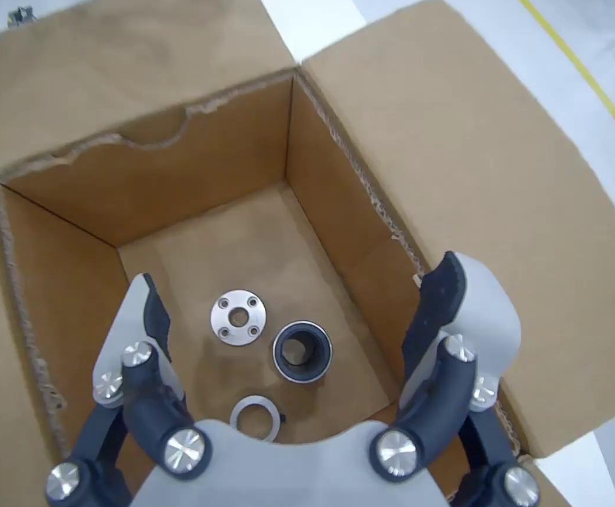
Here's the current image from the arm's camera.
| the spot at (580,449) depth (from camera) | 11.7 in. |
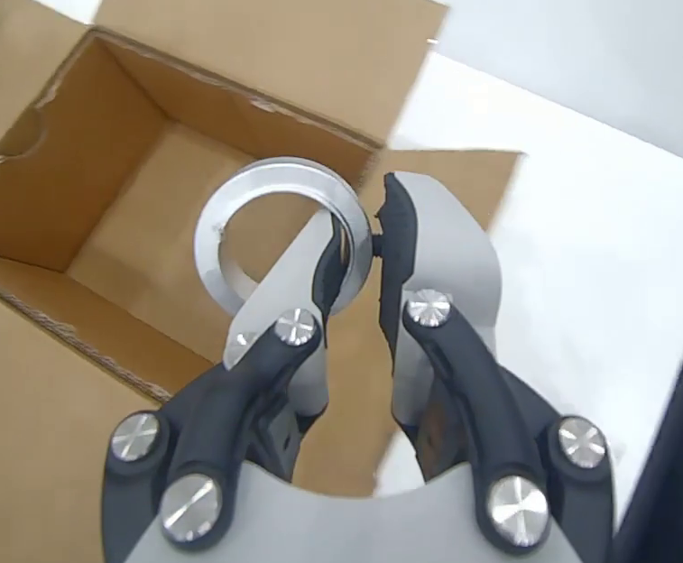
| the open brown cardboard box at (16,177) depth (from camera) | 15.0 in. |
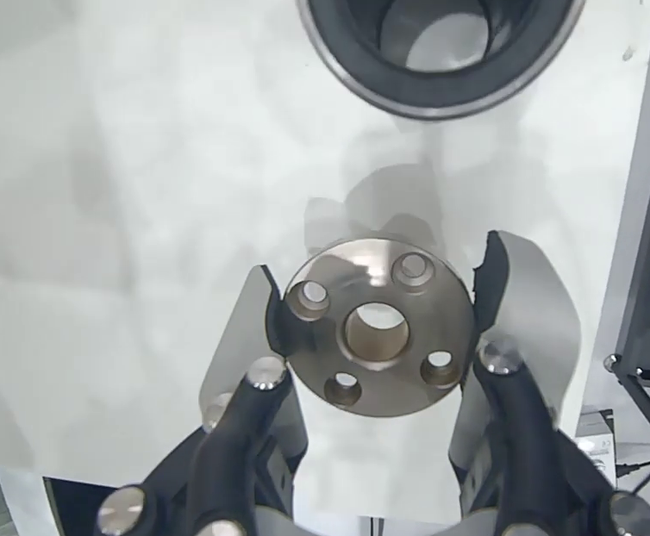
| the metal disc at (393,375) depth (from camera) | 4.4 in. |
